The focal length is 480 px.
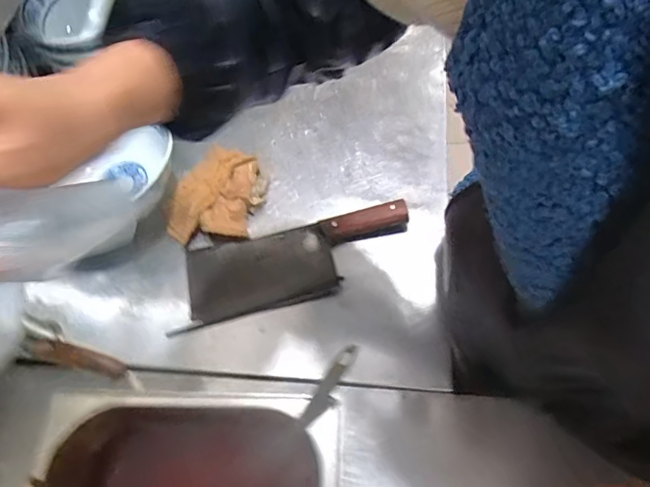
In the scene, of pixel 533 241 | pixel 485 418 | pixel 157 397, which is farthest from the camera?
pixel 485 418

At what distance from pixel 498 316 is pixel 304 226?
0.279 metres

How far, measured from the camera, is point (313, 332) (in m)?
0.578

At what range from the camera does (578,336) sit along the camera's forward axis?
0.283m

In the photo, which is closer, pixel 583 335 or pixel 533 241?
pixel 533 241

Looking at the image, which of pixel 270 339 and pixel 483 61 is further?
pixel 270 339

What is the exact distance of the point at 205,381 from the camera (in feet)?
1.853

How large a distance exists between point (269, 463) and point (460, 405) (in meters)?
0.222

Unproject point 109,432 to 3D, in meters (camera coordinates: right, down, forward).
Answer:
(-0.209, 0.183, 0.469)

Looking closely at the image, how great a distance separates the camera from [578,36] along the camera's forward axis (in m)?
0.177

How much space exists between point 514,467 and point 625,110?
16.69 inches

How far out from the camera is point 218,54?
0.279 meters

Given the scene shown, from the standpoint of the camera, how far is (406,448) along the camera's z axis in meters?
0.520

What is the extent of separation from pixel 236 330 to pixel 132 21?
386mm

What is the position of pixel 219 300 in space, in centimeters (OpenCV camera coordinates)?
(-13.0, 7.1, 59.7)

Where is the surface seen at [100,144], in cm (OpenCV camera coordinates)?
(-10.5, -4.6, 22.7)

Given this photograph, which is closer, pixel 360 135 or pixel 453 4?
pixel 453 4

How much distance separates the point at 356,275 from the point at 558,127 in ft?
1.358

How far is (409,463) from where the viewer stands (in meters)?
0.512

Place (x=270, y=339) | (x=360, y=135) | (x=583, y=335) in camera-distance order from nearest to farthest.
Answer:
(x=583, y=335) → (x=270, y=339) → (x=360, y=135)

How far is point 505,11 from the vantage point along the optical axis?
19.4 centimetres

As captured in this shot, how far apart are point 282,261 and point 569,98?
454 millimetres

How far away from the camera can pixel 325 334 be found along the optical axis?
22.72 inches
